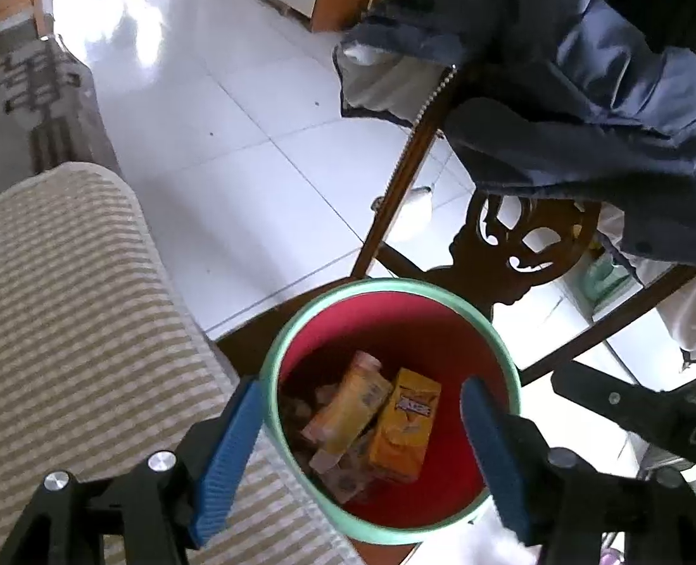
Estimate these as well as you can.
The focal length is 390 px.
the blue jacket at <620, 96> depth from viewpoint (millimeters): 262
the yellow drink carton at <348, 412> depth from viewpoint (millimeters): 393
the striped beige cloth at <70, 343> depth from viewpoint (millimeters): 201
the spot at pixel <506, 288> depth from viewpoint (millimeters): 517
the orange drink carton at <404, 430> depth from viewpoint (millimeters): 393
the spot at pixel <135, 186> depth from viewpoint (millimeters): 1161
